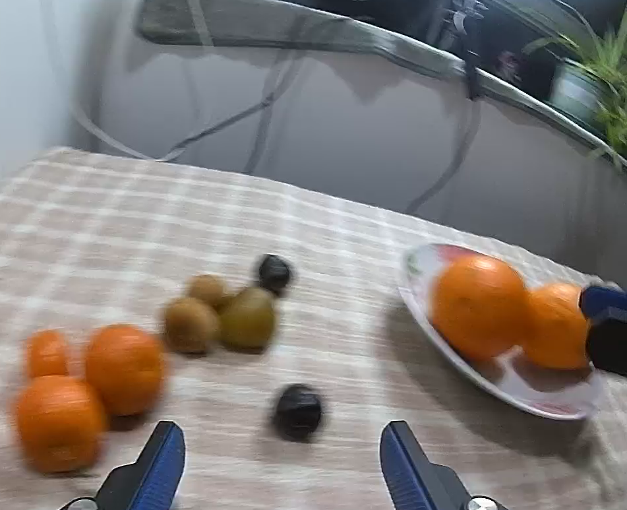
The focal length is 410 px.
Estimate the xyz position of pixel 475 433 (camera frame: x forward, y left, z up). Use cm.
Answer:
(19.6, -9.2, -9.5)

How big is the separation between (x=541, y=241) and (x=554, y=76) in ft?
1.110

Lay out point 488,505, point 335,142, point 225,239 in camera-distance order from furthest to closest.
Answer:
1. point 335,142
2. point 225,239
3. point 488,505

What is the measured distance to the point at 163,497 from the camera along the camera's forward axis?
86mm

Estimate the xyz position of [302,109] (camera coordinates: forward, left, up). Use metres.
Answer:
(0.526, 0.012, 0.198)

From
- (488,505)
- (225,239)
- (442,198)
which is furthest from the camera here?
(442,198)

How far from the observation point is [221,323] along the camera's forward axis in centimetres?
20.1

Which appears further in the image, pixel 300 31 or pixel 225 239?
pixel 300 31

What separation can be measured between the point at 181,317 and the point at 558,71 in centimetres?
78.6

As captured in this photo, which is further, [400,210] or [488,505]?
[400,210]

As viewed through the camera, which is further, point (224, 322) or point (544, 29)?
point (544, 29)

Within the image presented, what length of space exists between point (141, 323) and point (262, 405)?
0.258ft

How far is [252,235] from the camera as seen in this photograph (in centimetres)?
30.7

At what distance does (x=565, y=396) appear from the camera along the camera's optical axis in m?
0.218

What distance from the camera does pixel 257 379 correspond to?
19.0 cm

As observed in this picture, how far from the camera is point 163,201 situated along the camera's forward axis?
1.040ft

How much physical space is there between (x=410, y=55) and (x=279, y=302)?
40.6cm

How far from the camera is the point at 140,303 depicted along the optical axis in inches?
8.32

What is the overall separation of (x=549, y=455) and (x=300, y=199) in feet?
0.984

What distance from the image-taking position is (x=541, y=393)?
0.231m

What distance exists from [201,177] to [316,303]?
0.613 feet

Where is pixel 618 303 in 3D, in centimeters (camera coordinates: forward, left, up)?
(16.1, -15.4, -1.6)

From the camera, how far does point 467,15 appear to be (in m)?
0.507
